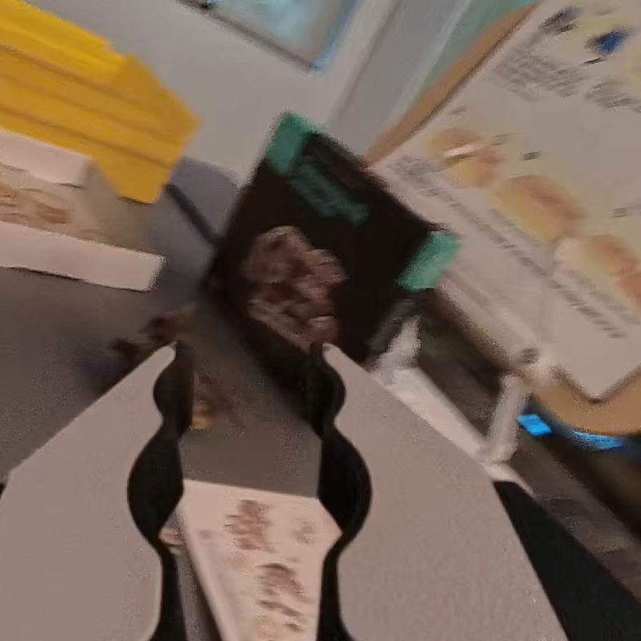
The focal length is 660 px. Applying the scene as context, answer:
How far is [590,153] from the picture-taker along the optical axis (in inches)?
19.92

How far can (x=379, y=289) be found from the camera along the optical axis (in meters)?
0.468

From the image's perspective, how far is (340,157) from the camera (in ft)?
1.656

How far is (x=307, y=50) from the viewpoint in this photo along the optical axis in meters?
3.664

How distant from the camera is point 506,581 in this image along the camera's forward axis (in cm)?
7.8

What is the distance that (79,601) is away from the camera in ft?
0.231

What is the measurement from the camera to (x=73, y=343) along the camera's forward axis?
16.87 inches

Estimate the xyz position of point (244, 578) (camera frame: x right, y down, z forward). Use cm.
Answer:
(-4.1, 13.6, 32.6)

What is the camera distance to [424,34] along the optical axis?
3538mm
